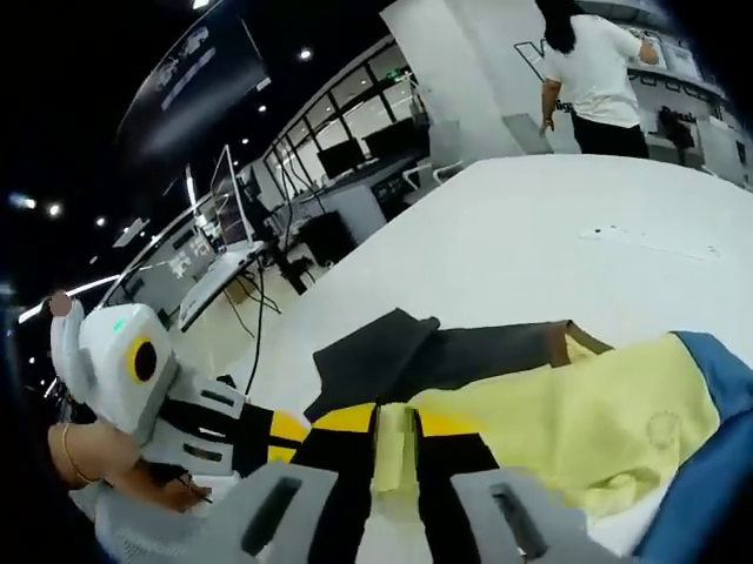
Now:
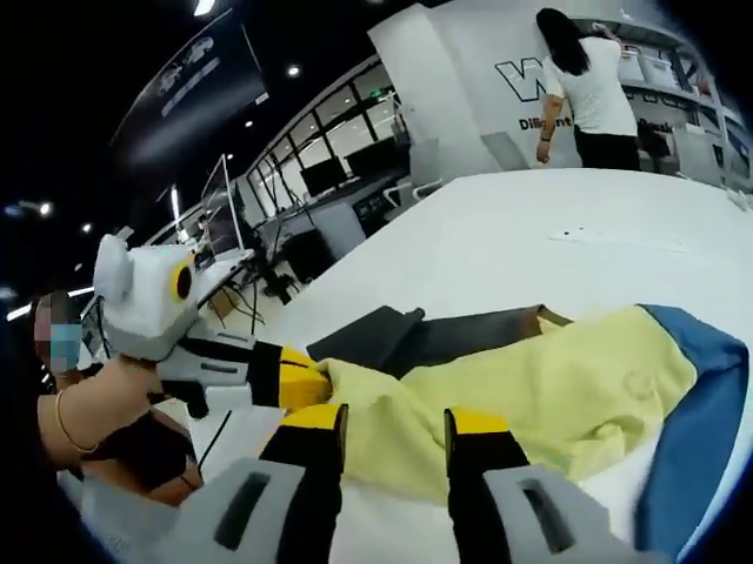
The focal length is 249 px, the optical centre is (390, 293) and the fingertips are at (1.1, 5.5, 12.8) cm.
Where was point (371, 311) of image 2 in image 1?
[384, 314]
